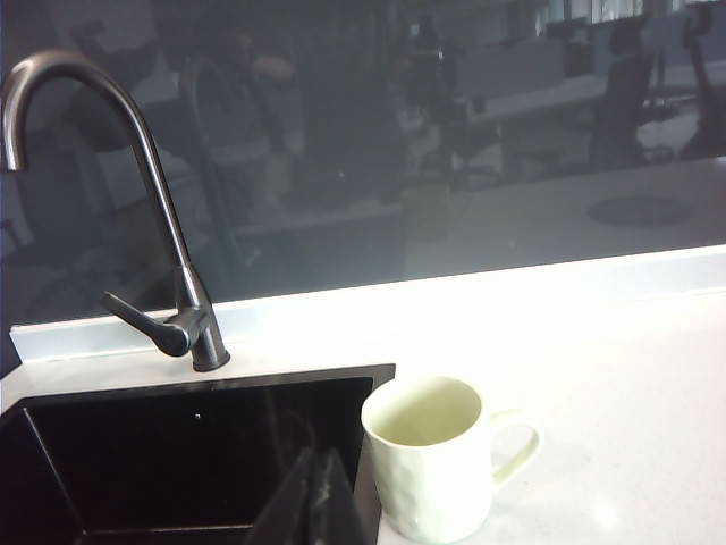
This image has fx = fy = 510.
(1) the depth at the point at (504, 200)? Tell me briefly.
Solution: Its depth is about 65.6 cm.
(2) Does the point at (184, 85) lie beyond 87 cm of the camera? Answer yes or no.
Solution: No.
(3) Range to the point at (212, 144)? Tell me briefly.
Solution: Around 66.3 cm.
